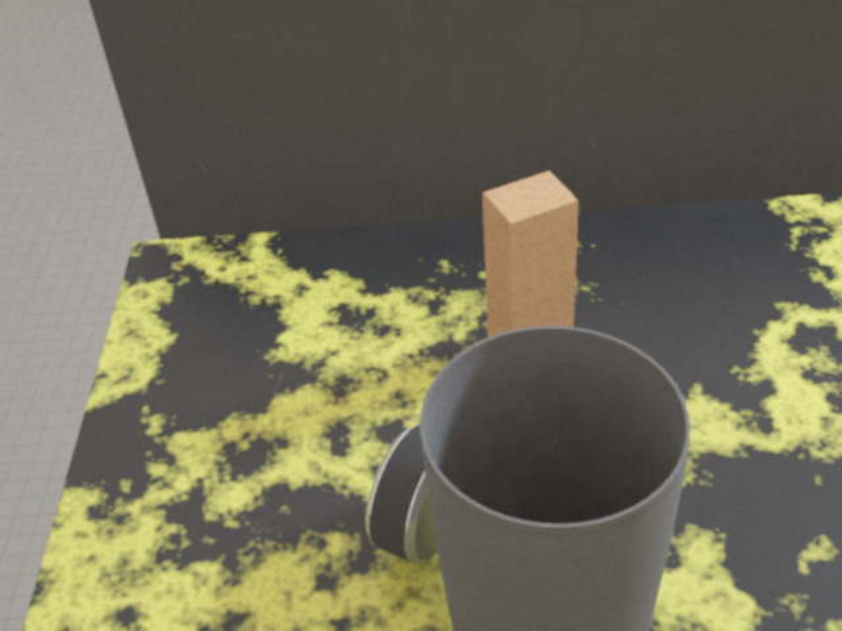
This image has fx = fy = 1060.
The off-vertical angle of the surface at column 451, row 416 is 1°.
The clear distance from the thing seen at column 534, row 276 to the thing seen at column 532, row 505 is 131 mm.
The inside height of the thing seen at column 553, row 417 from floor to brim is 173 mm.
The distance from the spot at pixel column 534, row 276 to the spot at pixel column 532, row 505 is 163 mm.
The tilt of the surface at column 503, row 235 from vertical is 0°.
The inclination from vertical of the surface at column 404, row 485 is 58°.
